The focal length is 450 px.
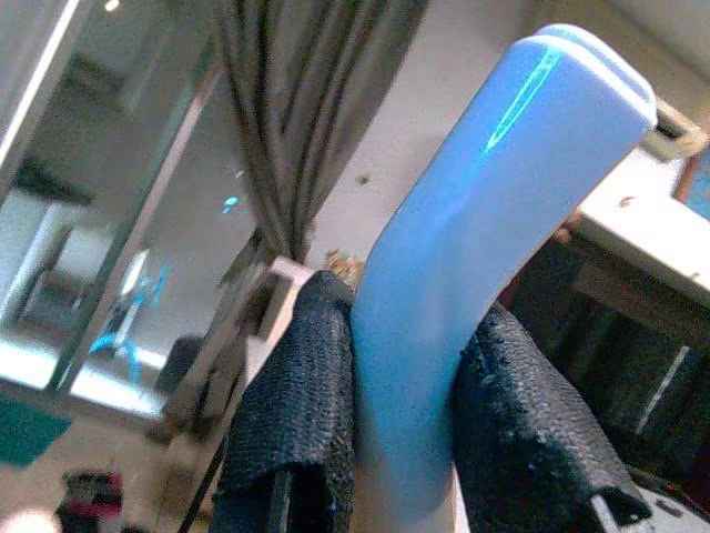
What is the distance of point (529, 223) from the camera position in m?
0.070

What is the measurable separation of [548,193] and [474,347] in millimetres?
26

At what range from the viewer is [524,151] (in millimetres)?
67

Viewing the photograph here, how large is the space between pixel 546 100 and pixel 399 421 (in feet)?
0.179

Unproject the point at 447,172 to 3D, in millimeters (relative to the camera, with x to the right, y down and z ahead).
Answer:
(14, -14, 71)

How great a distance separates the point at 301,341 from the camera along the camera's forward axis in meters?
0.068

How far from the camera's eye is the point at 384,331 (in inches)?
2.84

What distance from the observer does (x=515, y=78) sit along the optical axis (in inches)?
2.67

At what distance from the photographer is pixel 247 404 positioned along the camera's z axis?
0.204 ft

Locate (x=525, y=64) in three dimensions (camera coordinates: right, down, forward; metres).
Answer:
(0.025, -0.030, 0.067)

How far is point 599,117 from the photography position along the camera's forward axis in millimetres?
66

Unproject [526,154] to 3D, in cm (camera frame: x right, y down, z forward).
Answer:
(2.5, -1.6, 6.7)

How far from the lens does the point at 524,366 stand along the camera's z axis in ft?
0.207

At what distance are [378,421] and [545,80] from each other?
0.192 feet

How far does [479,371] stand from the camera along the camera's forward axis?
0.066m

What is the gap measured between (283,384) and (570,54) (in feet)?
0.203

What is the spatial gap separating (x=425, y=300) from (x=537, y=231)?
0.021 metres
